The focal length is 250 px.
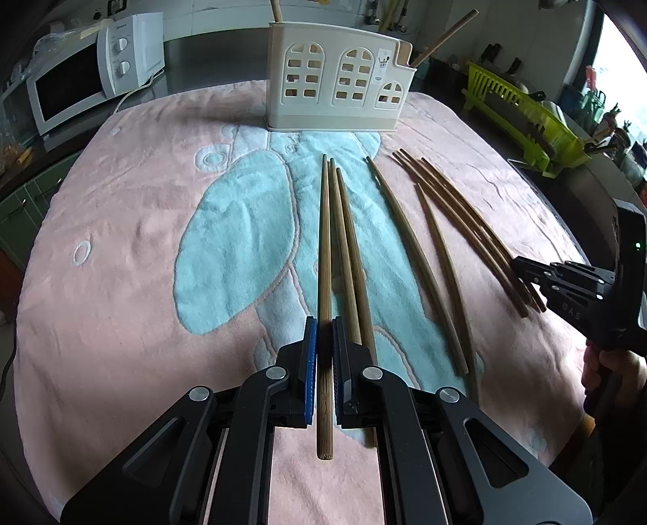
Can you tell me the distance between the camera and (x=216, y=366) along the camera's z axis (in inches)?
5.02

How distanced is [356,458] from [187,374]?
0.11m

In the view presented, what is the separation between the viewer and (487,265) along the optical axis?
20.9cm

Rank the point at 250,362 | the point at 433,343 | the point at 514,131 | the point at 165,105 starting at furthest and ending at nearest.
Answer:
the point at 514,131 > the point at 165,105 > the point at 433,343 > the point at 250,362

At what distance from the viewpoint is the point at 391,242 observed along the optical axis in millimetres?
202

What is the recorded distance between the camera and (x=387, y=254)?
0.20 metres

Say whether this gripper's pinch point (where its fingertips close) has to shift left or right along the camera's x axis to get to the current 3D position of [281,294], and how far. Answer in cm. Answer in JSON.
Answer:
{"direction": "left", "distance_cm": 2.9}

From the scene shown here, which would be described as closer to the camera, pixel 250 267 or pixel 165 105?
pixel 250 267

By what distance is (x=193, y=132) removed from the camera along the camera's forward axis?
0.26m

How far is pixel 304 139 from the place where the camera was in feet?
0.90

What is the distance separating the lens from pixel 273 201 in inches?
8.13

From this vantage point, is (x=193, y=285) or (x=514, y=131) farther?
(x=514, y=131)

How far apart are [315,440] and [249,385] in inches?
3.20

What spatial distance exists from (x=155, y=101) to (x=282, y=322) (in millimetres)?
502

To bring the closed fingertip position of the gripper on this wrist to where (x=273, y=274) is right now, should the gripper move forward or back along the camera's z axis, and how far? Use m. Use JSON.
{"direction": "forward", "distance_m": 0.039}

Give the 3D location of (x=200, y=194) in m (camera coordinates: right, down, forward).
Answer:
(-0.113, -0.060, 0.199)

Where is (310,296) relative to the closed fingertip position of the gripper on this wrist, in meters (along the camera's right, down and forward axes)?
(-0.010, -0.011, 0.035)

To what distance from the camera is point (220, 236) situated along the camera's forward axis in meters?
0.18

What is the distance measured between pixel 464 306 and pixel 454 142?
0.33 m

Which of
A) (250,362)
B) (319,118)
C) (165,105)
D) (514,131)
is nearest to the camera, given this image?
(250,362)

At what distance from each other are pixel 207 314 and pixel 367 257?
12.3cm

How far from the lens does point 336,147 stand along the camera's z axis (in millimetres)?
272

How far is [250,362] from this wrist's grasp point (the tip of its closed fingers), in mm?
50

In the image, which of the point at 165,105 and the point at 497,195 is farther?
the point at 165,105

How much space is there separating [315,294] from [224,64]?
815 millimetres

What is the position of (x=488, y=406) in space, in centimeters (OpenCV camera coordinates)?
(12.1, 10.8, 13.3)

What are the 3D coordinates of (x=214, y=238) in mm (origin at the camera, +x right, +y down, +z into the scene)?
(-84, -17, 176)
